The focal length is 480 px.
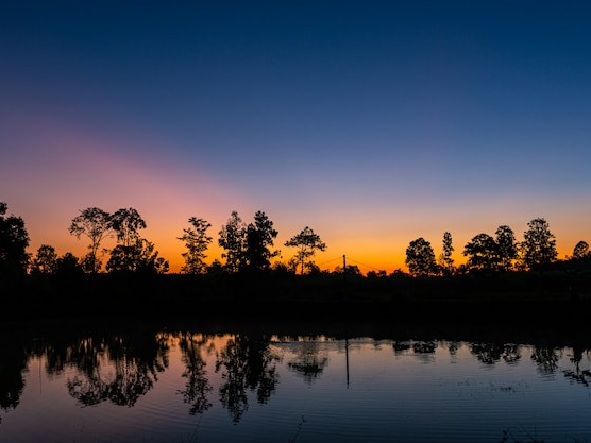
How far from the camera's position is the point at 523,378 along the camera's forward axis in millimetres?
20072

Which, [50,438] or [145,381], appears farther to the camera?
[145,381]

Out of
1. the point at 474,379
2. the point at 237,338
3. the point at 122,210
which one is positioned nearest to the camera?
the point at 474,379

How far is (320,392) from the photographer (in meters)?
18.5

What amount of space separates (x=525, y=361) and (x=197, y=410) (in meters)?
17.2

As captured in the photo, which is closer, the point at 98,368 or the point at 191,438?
the point at 191,438

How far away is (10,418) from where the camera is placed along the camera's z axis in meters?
16.0

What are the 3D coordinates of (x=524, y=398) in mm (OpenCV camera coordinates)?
(8006, 6209, 16574)

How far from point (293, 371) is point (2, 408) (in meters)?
12.1

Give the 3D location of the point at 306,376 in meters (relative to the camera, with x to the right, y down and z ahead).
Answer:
(0.52, 7.16, 22.05)

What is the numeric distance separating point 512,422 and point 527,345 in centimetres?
1828

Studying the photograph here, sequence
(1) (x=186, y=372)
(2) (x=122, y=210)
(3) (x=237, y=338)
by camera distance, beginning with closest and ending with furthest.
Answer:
(1) (x=186, y=372) < (3) (x=237, y=338) < (2) (x=122, y=210)

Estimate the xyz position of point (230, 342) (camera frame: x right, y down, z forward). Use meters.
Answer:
(-4.97, 9.25, 36.60)

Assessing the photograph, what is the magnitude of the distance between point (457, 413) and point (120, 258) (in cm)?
7321

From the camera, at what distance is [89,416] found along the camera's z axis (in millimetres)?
15927

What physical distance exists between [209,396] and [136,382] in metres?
5.10

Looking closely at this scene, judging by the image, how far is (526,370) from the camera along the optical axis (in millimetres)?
22004

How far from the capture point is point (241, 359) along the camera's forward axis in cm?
2780

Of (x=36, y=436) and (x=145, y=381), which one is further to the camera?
(x=145, y=381)

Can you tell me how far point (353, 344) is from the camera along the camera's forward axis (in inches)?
1321

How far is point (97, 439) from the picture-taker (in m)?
13.4

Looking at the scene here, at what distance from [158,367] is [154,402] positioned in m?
8.57

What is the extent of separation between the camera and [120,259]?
79.5m
